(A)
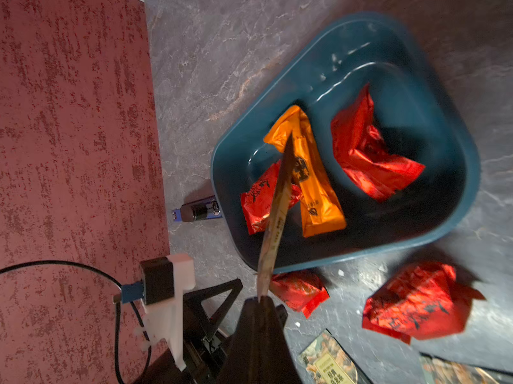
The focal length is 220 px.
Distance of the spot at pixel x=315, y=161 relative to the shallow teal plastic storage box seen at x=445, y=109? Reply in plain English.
Close to 117 mm.

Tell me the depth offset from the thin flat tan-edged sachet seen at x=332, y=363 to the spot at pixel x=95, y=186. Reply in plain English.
The spot at pixel x=95, y=186 is farther by 217 mm.

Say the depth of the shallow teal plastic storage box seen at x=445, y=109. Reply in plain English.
Around 126 mm.

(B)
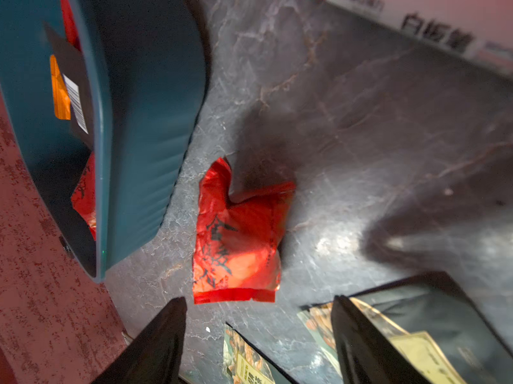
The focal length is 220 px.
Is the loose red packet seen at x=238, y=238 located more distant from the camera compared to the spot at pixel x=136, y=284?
no

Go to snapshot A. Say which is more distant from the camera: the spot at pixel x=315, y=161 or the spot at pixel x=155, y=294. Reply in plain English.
It's the spot at pixel x=315, y=161.

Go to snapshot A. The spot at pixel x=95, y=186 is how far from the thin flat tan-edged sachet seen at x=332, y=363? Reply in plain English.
Straight line: 570 mm.

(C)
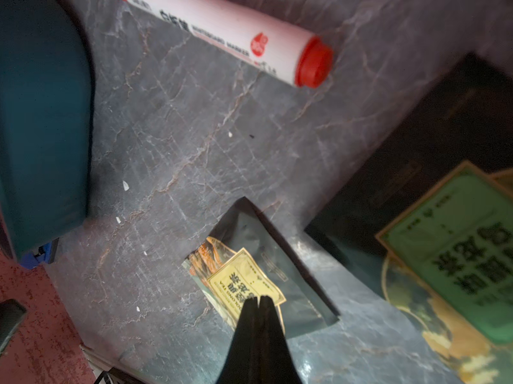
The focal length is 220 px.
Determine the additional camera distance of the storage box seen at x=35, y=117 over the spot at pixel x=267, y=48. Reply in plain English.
Estimated 64 mm.

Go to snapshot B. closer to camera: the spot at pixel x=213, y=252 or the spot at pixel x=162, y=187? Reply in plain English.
I'd say the spot at pixel x=213, y=252.

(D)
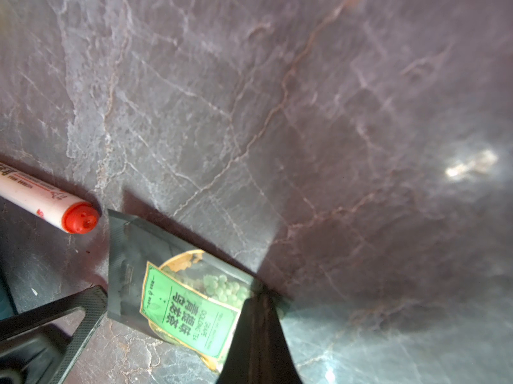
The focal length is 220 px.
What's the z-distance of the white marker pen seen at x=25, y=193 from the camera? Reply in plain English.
Somewhere near 114 mm.

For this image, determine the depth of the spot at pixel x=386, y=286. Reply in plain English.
Roughly 72 mm.

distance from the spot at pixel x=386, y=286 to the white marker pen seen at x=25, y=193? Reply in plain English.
I'd say 174 mm.

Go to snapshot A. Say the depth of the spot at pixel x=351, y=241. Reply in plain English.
Maybe 200 mm.

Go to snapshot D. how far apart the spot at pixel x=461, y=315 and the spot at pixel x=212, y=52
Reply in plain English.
roughly 107 mm

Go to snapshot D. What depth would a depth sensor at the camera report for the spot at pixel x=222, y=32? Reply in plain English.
62 mm or so.

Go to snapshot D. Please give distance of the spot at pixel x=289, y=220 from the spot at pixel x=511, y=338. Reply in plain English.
Roughly 71 mm in a straight line.

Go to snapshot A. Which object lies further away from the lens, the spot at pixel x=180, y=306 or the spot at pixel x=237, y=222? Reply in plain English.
The spot at pixel x=237, y=222 is farther.

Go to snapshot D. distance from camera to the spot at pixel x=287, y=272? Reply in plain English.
It's roughly 86 mm from the lens.

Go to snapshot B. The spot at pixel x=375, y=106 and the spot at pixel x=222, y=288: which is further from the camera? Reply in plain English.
I think the spot at pixel x=222, y=288.

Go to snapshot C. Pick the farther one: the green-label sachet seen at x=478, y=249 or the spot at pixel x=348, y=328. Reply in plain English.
I think the spot at pixel x=348, y=328.

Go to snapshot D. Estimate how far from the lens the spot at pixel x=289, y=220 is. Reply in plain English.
It's about 77 mm away.

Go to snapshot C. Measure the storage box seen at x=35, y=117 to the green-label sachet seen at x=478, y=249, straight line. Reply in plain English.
Best guess: 235 mm.

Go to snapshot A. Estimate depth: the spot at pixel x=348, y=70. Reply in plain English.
Roughly 209 mm from the viewpoint.

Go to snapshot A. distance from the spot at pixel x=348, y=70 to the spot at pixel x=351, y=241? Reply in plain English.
Roughly 154 mm.

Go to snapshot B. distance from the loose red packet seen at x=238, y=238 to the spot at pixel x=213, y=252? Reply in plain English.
Roughly 18 mm.

